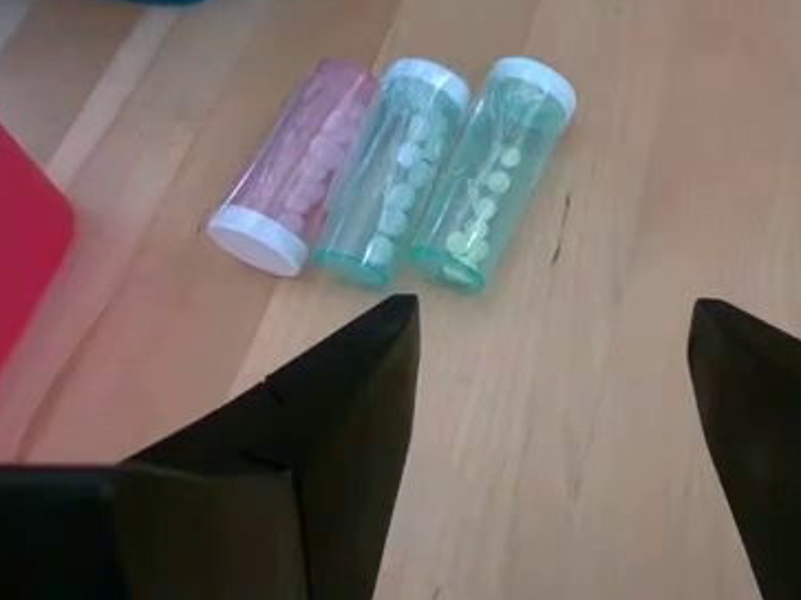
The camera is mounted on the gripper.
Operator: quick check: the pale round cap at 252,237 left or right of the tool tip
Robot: left
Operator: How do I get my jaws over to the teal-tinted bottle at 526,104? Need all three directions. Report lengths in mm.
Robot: left by 1 millimetre, up by 16 millimetres and forward by 102 millimetres
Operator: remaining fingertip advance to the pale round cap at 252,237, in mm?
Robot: 78 millimetres
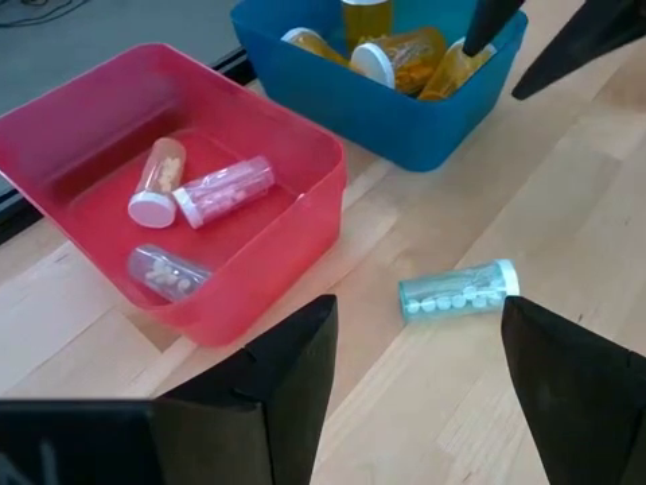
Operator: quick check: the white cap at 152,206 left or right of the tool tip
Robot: left
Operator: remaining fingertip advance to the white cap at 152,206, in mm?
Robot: 168 millimetres
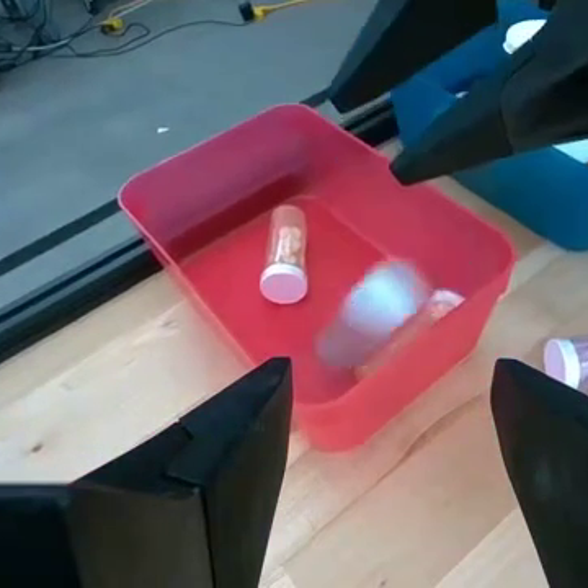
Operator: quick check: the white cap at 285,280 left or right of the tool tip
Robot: left
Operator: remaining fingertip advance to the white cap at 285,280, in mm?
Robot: 189 millimetres
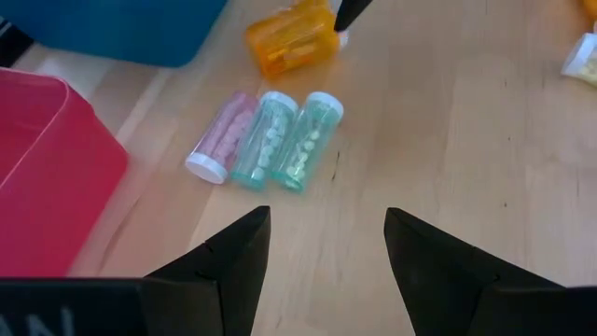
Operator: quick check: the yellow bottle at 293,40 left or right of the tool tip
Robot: left
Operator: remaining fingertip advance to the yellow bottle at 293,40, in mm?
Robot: 134 millimetres
